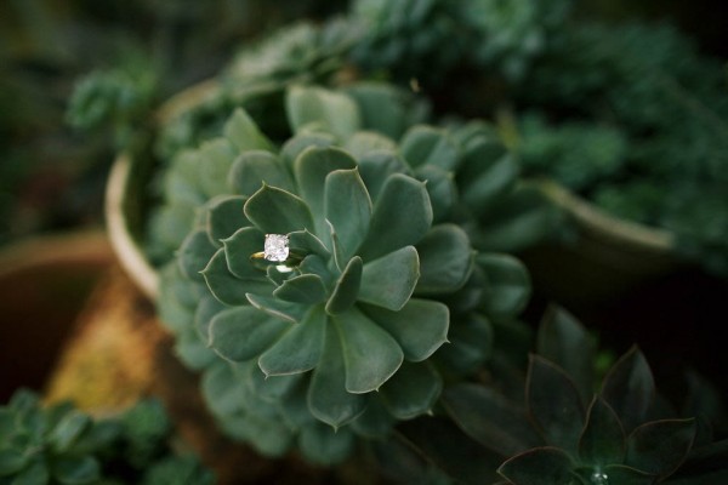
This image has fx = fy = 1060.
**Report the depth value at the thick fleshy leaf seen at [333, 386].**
Approximately 35.0cm.

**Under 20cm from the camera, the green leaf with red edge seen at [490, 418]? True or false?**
False.

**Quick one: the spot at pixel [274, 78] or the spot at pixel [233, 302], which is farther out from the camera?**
The spot at pixel [274, 78].

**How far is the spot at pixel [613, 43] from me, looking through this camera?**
Approximately 52.7cm.

